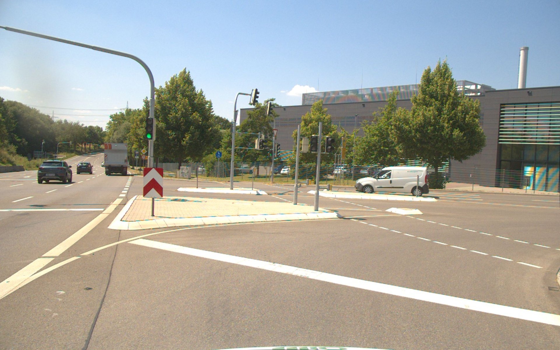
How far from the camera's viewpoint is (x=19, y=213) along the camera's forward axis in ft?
45.8

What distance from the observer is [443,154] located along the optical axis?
3818 cm

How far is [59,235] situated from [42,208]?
6.59 metres

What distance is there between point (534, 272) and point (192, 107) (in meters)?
46.6

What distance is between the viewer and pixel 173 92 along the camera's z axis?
167 feet

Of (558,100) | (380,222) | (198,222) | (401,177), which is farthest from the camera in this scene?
(558,100)

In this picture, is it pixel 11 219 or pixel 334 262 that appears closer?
pixel 334 262

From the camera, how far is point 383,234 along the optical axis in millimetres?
12748

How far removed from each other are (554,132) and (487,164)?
842 cm

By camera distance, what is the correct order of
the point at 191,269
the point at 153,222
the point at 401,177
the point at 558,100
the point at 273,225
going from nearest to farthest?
the point at 191,269, the point at 153,222, the point at 273,225, the point at 401,177, the point at 558,100

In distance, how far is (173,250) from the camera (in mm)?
8637

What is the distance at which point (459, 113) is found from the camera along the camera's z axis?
36424 mm

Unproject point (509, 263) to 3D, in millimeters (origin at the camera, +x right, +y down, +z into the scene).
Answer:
(4362, 1685, 9126)

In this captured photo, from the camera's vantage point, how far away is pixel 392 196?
90.0ft

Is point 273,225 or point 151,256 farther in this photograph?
point 273,225

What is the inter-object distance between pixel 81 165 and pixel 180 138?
16344mm

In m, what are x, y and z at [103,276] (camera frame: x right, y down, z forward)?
(-2.47, 1.36, 6.43)

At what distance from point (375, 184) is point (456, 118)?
424 inches

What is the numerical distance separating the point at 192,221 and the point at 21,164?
2916 inches

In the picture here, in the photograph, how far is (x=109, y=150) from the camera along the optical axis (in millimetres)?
53602

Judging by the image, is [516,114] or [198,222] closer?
[198,222]

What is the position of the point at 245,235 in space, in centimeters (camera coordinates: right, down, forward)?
(-92, 141, 1096)

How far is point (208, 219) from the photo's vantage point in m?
12.9
